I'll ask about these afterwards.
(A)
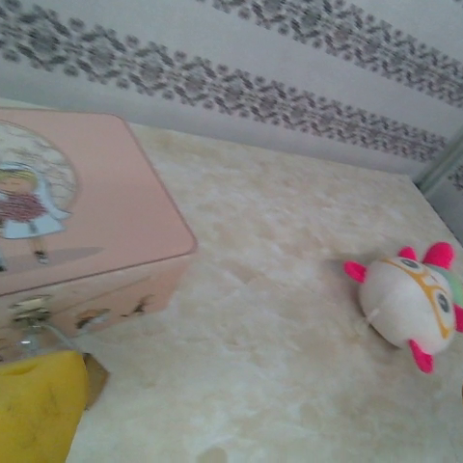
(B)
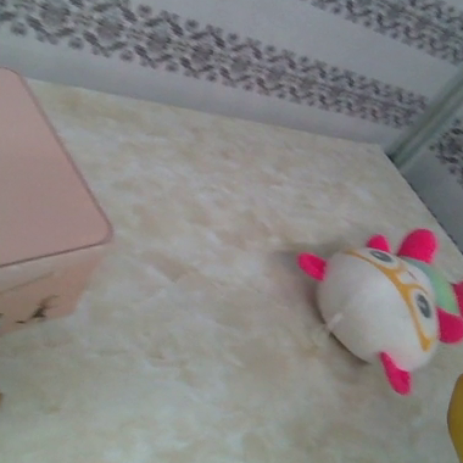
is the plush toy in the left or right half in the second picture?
right

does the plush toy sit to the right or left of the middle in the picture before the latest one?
right

